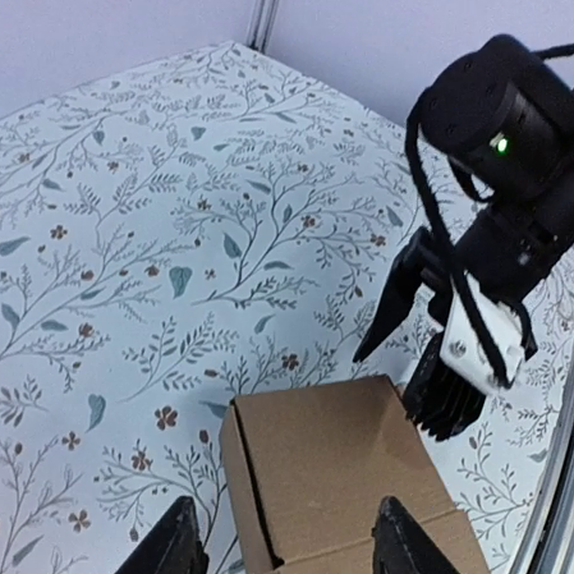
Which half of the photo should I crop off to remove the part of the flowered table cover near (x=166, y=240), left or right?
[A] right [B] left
[B]

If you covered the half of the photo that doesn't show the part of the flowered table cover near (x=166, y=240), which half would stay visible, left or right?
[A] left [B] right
[A]

